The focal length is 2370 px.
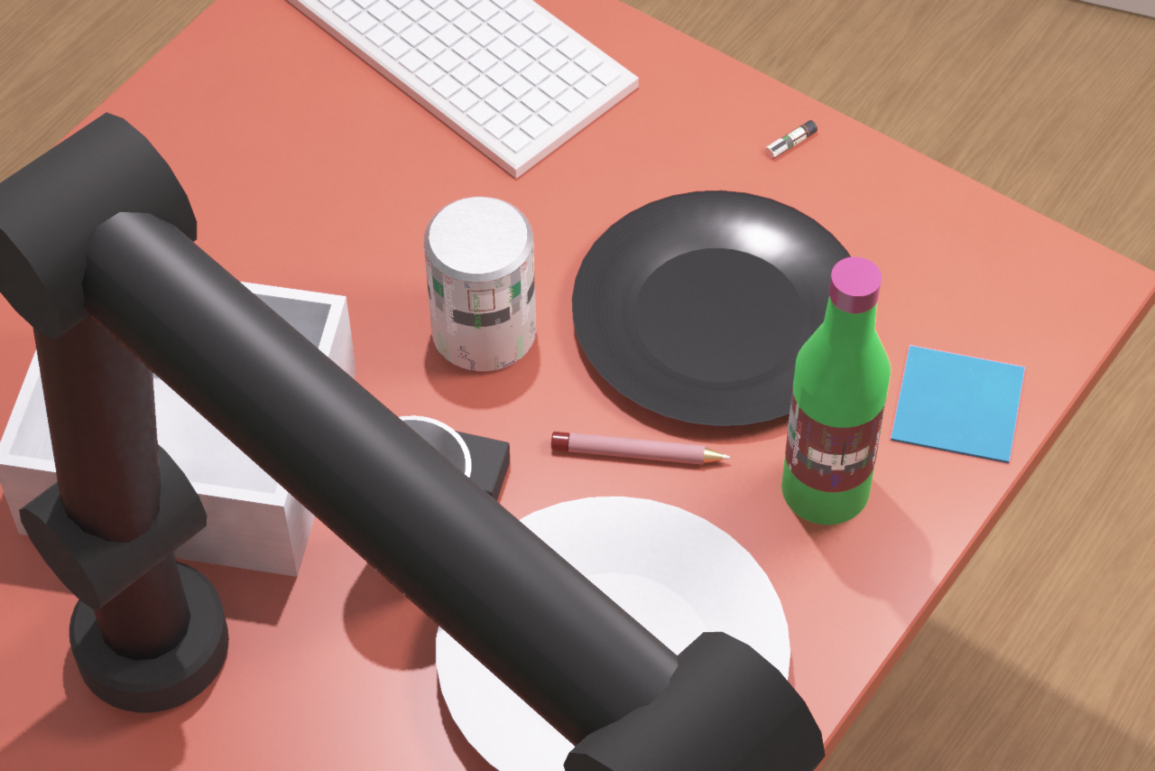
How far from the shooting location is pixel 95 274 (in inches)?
42.61

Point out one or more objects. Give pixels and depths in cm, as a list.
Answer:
- marker (634,448): 161.1 cm
- bottle (837,402): 147.5 cm

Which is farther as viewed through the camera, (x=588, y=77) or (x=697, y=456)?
(x=588, y=77)

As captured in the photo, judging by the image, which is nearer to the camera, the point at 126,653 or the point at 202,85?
the point at 126,653

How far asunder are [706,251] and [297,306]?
12.21 inches

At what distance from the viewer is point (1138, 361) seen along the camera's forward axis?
262.5cm

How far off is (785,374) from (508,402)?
194mm

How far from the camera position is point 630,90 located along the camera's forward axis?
181.1 centimetres

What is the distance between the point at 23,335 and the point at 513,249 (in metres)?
0.369

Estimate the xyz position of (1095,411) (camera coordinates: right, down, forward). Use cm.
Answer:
(56.5, 2.8, 258.7)

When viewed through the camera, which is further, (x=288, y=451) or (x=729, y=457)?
(x=729, y=457)

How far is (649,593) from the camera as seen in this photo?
1.554 m

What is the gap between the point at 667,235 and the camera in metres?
1.722

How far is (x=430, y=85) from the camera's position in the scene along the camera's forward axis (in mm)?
1802

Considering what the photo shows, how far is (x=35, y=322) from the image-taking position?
1.122 metres

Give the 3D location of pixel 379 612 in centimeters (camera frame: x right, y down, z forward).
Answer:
(-13.0, 14.8, 155.2)

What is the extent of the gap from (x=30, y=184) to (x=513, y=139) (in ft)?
2.350

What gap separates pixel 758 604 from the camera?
1533 millimetres
